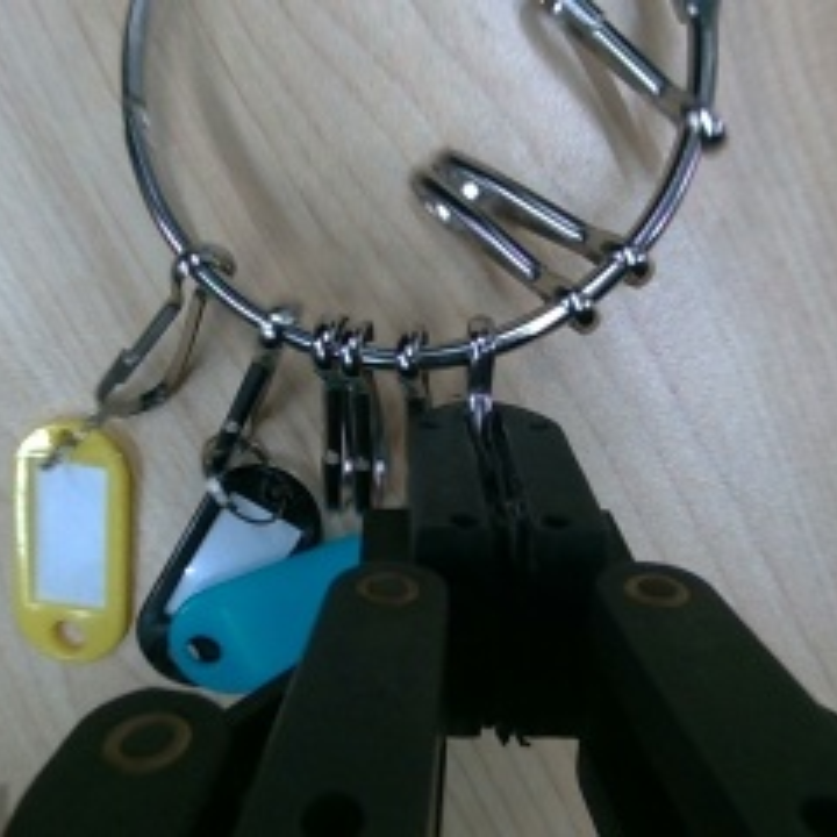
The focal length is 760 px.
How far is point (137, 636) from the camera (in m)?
0.140
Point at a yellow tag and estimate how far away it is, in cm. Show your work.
Location: (74, 496)
Edge pixels: (19, 542), (127, 542)
Size in pixels = 127 - 19 = 108 px
Real size ≈ 2.0 cm
Distance from the camera = focal length × real size / size in pixels = 760 × 2.0 / 108 = 14.1 cm
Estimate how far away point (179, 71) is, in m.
0.122
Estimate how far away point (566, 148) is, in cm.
12.1
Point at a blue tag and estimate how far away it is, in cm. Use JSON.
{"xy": [242, 622], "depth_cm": 13.5}
